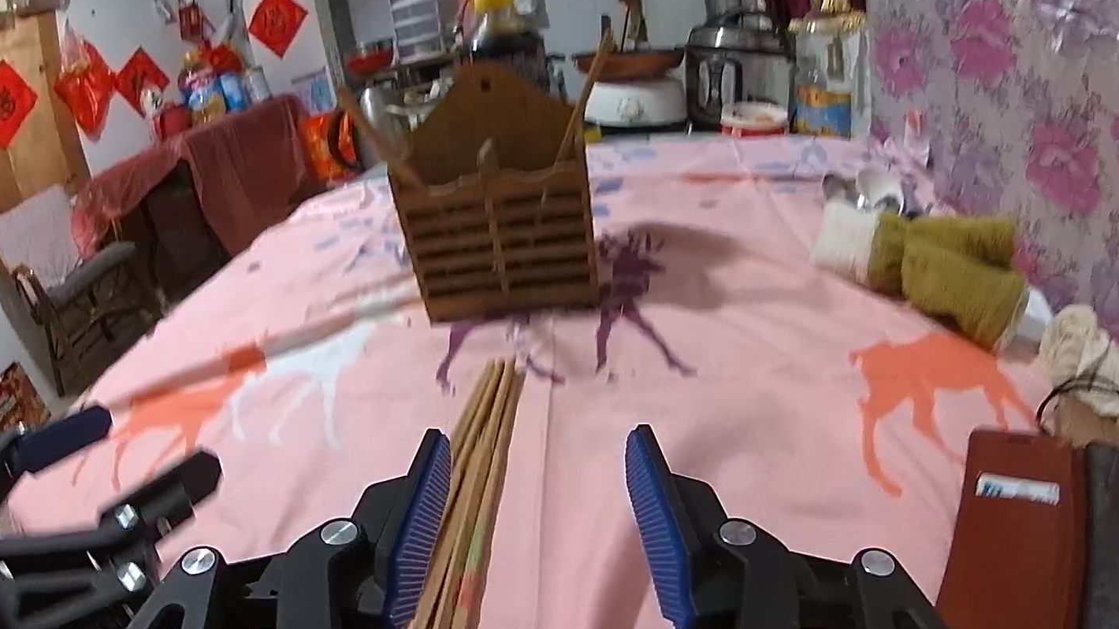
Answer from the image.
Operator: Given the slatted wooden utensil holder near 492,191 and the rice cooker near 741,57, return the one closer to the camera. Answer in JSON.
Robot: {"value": "slatted wooden utensil holder"}
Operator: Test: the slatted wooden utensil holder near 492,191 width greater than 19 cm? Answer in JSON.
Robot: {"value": false}
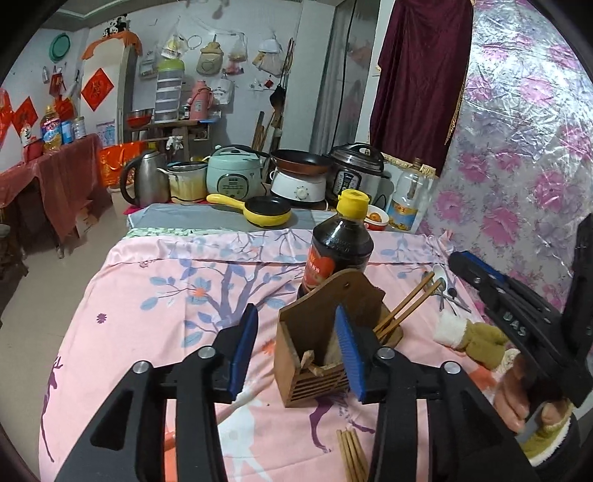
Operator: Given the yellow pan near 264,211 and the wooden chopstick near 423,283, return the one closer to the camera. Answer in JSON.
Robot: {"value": "wooden chopstick"}
